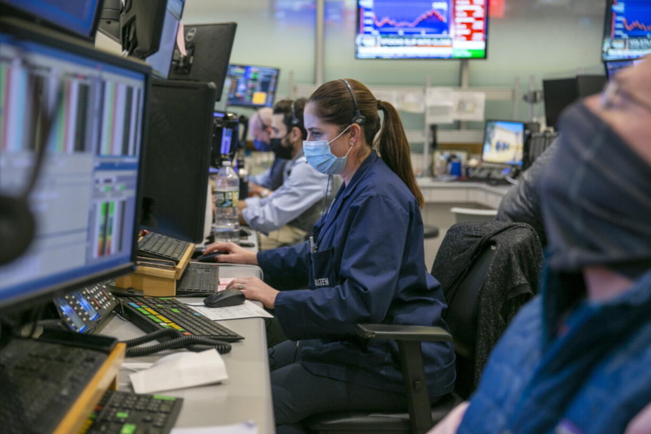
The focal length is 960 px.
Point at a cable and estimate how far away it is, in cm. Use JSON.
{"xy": [173, 343], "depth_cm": 202.4}
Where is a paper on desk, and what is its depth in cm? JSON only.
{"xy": [181, 373], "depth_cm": 186.7}
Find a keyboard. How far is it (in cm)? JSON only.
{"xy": [173, 318], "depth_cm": 220.7}
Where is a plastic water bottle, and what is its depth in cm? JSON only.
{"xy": [227, 204], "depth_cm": 354.4}
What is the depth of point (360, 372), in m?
2.375
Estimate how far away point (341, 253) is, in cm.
248.1
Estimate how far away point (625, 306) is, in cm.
141.0
